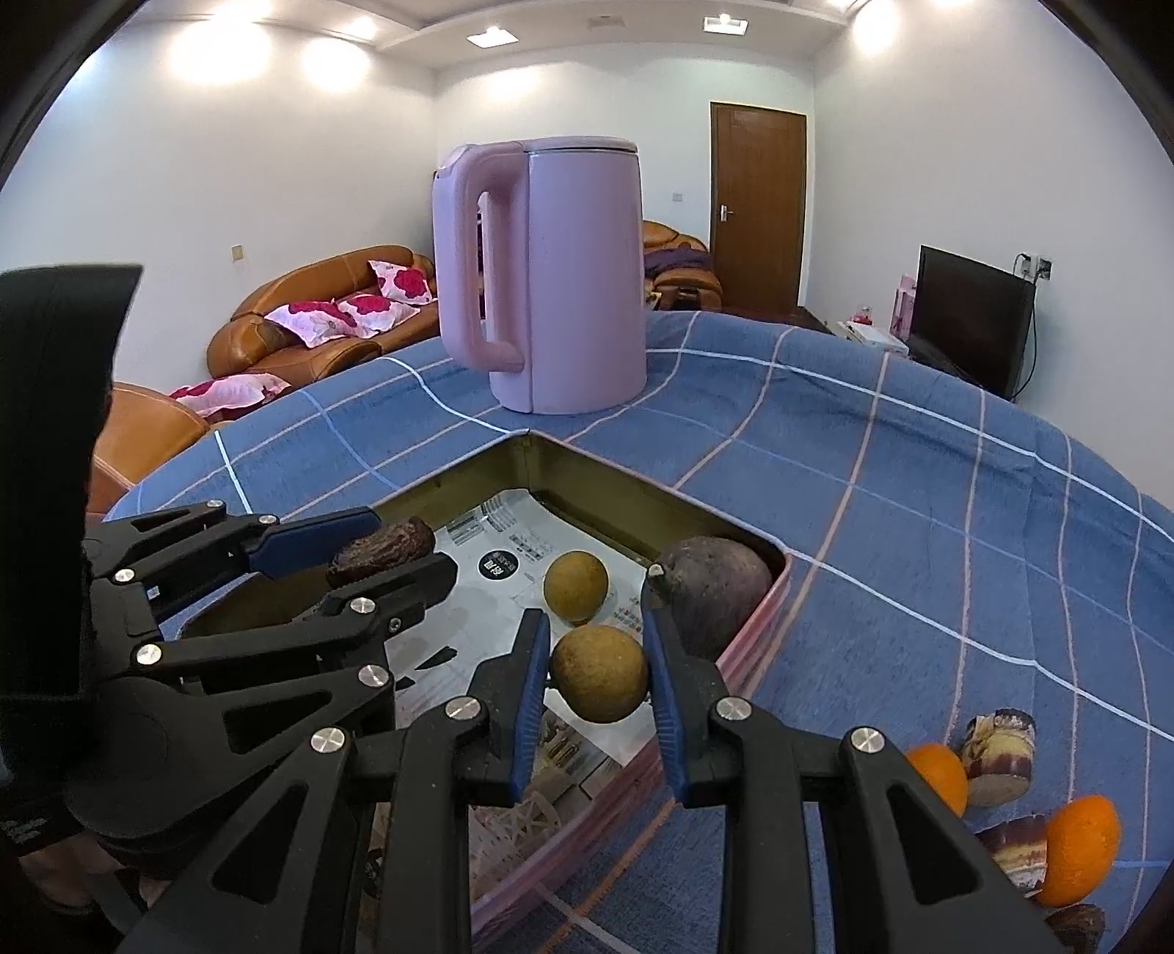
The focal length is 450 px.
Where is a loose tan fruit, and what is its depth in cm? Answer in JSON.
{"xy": [576, 586], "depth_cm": 17.4}
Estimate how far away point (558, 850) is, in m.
0.079
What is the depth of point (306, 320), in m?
1.734
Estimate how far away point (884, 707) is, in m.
0.138
